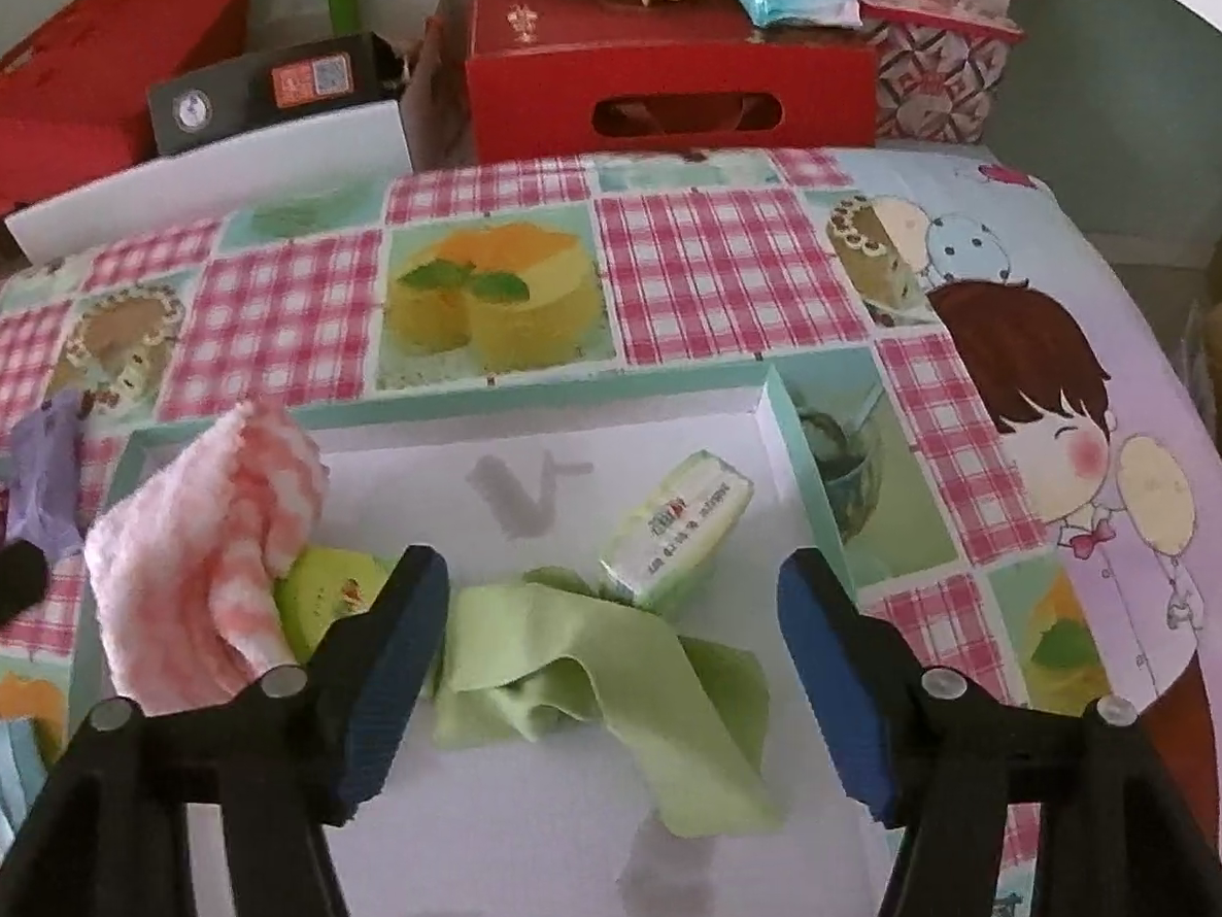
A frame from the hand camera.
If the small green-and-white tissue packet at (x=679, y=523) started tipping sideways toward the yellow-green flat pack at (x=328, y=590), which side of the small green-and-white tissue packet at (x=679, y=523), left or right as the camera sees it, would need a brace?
left

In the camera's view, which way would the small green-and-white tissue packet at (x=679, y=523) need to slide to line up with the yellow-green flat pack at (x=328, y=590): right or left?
left

